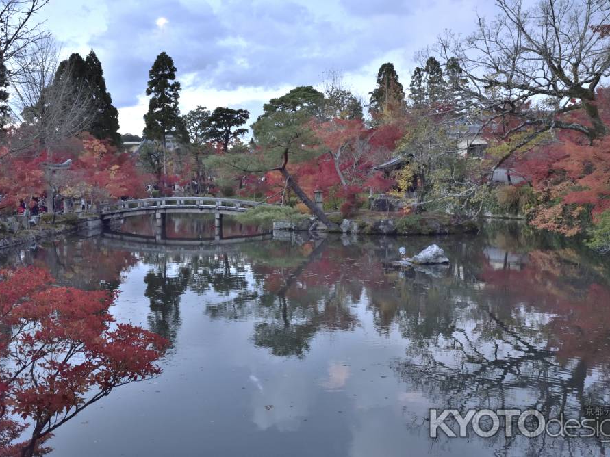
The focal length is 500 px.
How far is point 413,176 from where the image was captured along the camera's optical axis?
31.2m

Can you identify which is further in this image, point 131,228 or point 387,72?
point 387,72

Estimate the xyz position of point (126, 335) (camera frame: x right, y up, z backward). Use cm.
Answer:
(-200, -121, -563)

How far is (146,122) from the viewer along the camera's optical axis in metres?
40.1

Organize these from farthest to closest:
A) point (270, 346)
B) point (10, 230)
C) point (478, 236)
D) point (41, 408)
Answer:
1. point (478, 236)
2. point (10, 230)
3. point (270, 346)
4. point (41, 408)

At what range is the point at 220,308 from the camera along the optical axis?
41.4ft

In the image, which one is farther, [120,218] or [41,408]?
[120,218]

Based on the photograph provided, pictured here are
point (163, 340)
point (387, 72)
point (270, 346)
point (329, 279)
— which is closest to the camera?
point (163, 340)

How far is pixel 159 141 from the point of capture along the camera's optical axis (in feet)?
144

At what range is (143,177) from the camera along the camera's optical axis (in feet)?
128

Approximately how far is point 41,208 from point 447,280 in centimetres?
2705

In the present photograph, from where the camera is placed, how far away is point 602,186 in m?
13.6

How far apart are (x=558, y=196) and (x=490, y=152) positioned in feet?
14.2

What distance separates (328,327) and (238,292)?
14.1 ft

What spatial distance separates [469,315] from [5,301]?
986cm

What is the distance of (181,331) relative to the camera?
1076cm

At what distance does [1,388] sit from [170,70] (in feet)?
130

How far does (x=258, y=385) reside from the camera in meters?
7.96

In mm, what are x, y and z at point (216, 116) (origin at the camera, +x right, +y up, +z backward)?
(-8320, 10558, -47058)

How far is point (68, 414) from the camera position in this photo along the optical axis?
6.98 m

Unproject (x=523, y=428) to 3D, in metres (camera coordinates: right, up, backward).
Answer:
(2.89, -2.65, -6.56)

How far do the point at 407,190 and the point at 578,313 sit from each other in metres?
21.3

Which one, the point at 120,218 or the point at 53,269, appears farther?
the point at 120,218
